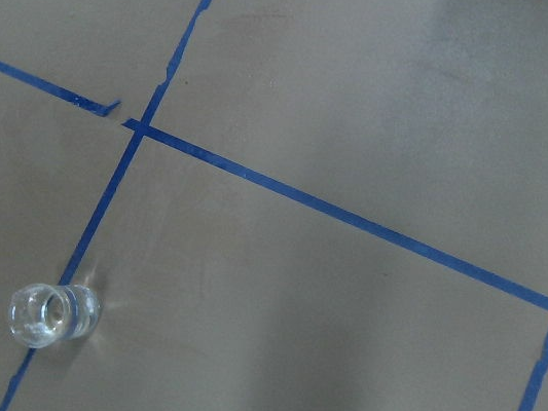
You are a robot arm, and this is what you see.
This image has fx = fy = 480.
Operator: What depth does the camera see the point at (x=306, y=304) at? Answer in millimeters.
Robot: 413
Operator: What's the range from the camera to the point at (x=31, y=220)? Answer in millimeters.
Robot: 467
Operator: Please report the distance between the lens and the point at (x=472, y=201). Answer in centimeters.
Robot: 40.2
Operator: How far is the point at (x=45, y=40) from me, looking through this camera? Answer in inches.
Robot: 19.5
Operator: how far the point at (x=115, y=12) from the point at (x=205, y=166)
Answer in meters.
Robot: 0.190
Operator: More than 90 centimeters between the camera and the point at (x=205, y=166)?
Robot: no
